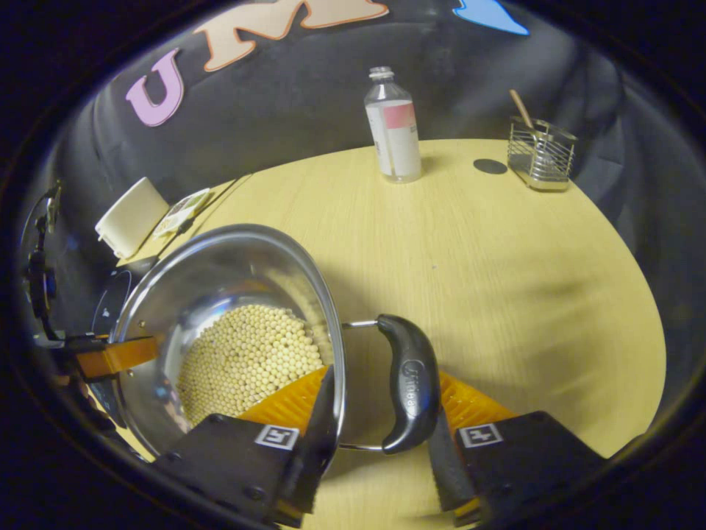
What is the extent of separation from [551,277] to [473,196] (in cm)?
14.7

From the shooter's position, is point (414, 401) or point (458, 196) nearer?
point (414, 401)

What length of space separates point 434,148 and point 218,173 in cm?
51.9

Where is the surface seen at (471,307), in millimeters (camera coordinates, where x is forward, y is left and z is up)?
(167, -93, -38)

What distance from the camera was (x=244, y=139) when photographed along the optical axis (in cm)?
41.8

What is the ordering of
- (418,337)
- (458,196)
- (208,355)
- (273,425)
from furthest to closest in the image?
(458,196) → (208,355) → (418,337) → (273,425)

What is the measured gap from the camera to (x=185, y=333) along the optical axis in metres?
0.213

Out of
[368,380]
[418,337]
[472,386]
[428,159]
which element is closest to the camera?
[418,337]

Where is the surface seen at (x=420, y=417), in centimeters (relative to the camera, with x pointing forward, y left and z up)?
(7.3, -2.5, -6.9)

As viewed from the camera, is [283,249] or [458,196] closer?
[283,249]

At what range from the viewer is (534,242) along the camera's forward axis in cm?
18.3

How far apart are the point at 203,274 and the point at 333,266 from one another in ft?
0.448

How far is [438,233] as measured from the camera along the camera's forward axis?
0.225 meters

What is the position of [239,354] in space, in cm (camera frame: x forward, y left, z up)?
(18.5, 10.7, -9.1)

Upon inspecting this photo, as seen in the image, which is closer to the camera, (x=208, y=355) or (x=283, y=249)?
(x=283, y=249)

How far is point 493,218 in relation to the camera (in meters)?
0.218

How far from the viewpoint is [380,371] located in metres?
0.156

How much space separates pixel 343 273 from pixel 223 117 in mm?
492

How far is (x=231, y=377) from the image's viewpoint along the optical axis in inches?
6.68

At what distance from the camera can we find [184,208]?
18.21 inches

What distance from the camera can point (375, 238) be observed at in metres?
0.244

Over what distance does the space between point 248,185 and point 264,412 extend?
0.500m

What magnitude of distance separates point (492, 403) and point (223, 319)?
0.802 ft
